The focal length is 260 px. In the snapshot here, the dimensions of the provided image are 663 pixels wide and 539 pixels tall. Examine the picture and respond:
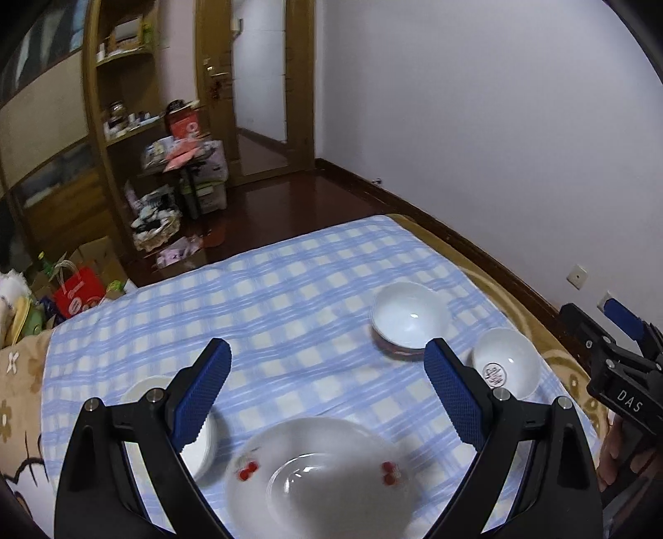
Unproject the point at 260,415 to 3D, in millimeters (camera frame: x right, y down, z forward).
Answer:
(-81, 172, 262)

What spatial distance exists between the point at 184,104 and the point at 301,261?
153.7 centimetres

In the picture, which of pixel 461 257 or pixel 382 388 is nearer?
pixel 382 388

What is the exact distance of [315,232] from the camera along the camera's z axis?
55.2 centimetres

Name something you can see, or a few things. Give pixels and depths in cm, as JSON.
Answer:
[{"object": "cherry-print plate", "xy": [315, 477], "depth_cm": 20.6}]

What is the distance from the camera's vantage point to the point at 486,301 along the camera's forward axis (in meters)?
0.41

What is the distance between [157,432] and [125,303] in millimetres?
480

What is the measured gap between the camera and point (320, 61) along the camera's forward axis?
1.55m

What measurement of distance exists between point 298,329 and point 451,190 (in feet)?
3.85

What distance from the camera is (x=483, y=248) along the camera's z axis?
44.20 inches

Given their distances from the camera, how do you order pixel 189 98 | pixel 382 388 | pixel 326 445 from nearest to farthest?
pixel 326 445 → pixel 382 388 → pixel 189 98

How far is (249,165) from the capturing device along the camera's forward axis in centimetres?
191.3

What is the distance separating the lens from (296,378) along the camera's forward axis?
298 millimetres

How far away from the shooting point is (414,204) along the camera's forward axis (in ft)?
4.75

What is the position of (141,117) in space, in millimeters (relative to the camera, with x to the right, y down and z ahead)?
(-1020, -833, 926)

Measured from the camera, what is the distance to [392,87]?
1180 millimetres

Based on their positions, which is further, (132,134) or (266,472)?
(132,134)

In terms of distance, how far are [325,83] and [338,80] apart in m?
0.17
